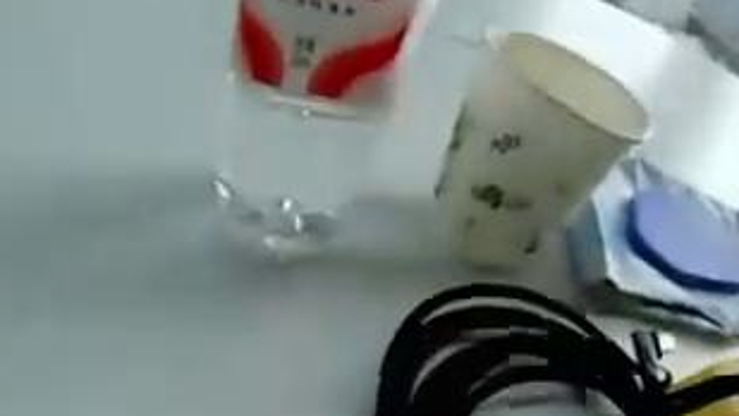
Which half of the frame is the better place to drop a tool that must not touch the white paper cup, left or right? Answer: left
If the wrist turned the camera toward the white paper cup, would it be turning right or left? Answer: right
